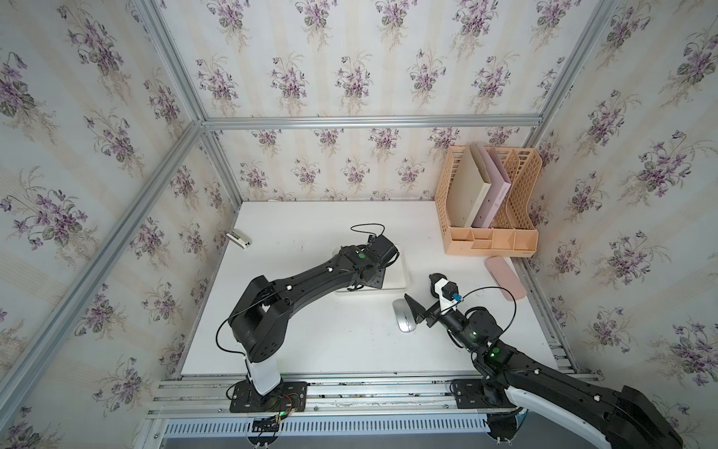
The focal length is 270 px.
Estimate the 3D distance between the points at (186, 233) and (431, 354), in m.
0.871
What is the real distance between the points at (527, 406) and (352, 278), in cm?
47.3
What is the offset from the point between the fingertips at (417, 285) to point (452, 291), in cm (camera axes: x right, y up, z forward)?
5.4, 1.5, -13.2
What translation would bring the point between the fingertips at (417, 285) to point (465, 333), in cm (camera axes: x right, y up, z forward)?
8.4, -8.2, -13.2
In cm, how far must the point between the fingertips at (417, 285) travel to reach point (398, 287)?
19.6
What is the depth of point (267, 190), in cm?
122.1
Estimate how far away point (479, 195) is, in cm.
89.5
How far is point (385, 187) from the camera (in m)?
1.222
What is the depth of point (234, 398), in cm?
73.5
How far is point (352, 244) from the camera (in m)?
1.076
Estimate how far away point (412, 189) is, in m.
1.233
